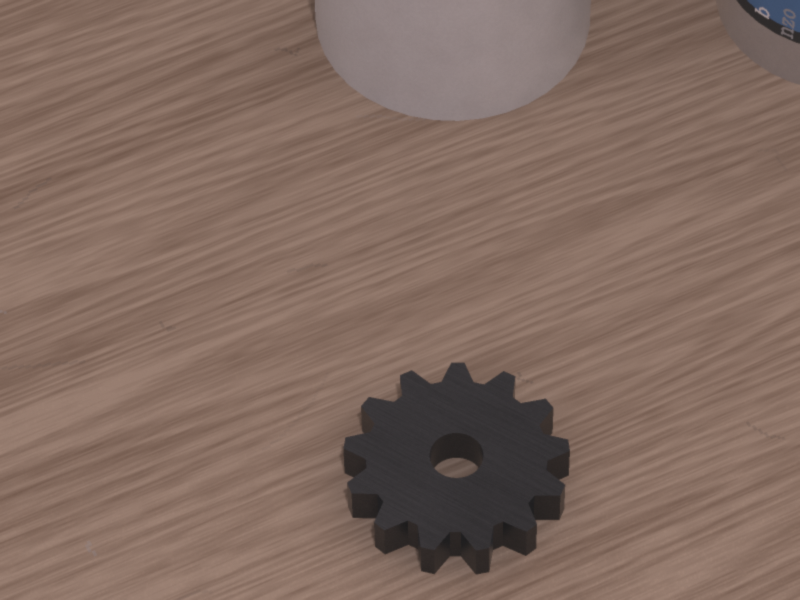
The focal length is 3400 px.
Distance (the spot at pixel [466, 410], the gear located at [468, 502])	1.0 inches
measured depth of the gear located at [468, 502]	29.6 inches
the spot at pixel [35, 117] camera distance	32.7 inches
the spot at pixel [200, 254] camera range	31.7 inches
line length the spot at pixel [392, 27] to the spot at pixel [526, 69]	1.4 inches
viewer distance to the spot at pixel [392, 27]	31.7 inches
